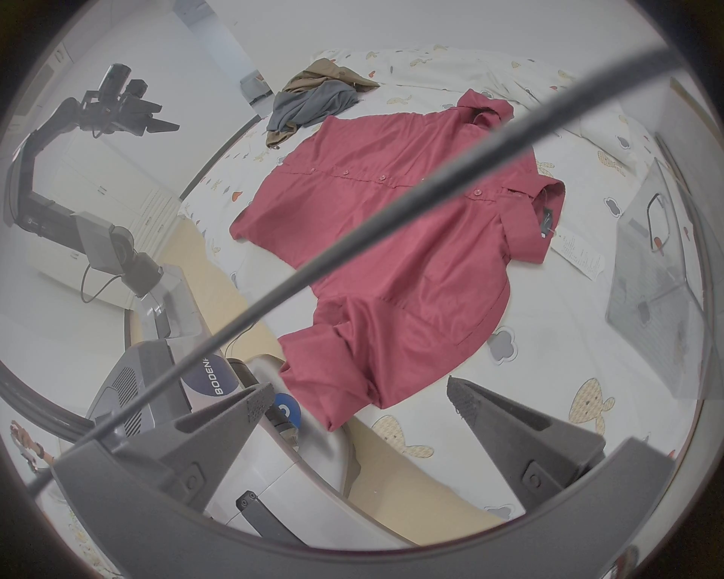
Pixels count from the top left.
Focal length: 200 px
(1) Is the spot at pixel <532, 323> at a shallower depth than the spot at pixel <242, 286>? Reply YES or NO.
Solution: YES.
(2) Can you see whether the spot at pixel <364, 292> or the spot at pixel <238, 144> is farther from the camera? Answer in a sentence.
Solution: Comparing the spot at pixel <238, 144> and the spot at pixel <364, 292>, the more distant object is the spot at pixel <238, 144>.
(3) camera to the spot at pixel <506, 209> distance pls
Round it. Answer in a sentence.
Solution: The distance from the camera to the spot at pixel <506, 209> is 20 centimetres.
